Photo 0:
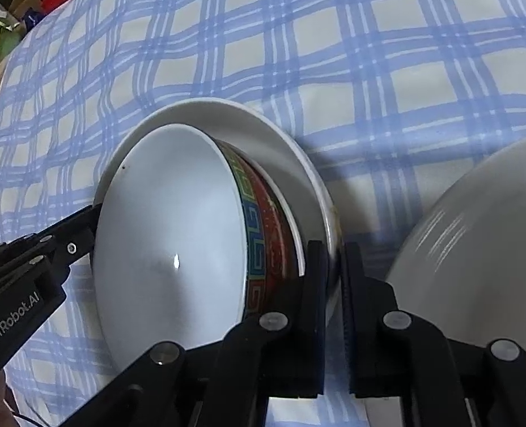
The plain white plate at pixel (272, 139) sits 5.7in from the camera.
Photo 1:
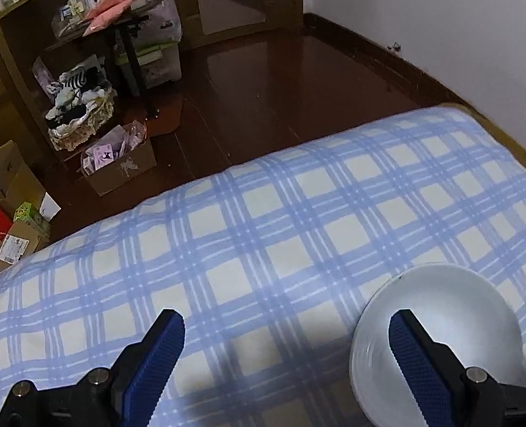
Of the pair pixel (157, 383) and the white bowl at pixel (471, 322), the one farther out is the white bowl at pixel (471, 322).
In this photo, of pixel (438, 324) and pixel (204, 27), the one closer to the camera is pixel (438, 324).
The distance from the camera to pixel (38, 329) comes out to 8.0in.
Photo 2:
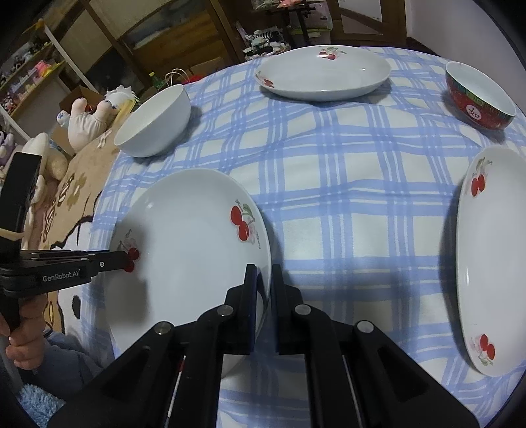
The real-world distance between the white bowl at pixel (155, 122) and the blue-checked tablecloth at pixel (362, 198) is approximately 9.4in.
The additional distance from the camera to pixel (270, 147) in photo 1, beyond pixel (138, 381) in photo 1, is 35.5in.
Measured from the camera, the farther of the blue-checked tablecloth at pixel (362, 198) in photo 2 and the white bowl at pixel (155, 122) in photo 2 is the white bowl.
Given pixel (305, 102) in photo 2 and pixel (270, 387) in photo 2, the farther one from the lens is pixel (305, 102) in photo 2.
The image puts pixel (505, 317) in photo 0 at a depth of 4.8in.
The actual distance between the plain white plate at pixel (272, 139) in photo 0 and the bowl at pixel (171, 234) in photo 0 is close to 2.8in.
